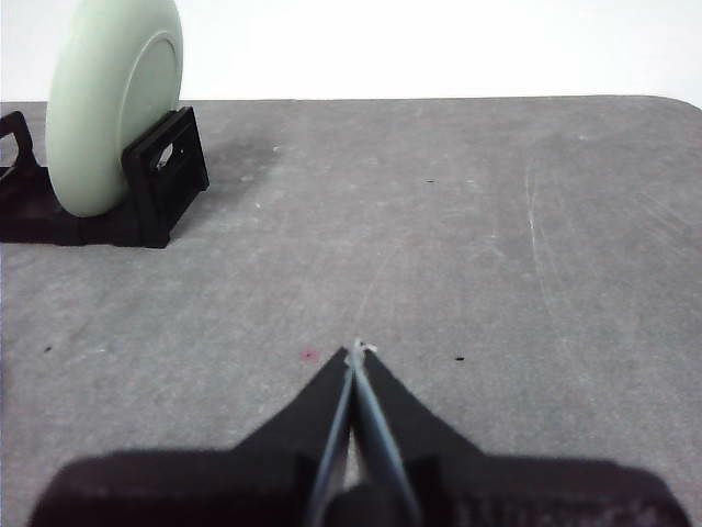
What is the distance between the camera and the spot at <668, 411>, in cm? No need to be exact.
Maybe 25 cm.
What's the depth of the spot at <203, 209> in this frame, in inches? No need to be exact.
Its depth is about 18 in.
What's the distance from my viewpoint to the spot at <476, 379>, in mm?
I'd say 275 mm.
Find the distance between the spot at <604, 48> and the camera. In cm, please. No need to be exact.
I'd say 66 cm.
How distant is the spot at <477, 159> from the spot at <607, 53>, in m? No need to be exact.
About 0.30 m apart.
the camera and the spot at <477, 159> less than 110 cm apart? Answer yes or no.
yes
